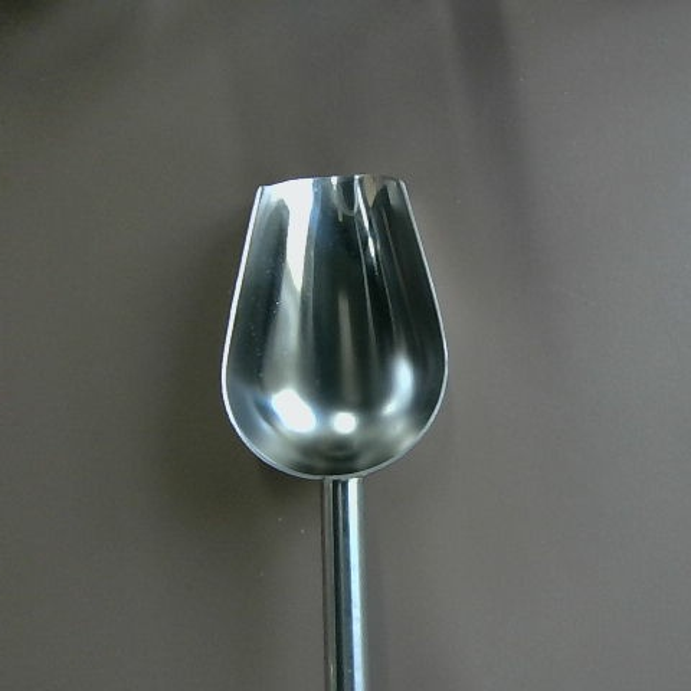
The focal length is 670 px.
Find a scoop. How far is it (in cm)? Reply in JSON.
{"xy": [333, 351], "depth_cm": 29.8}
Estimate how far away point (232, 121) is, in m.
0.33
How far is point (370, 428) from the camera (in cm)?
29.4
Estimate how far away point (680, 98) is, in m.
0.33
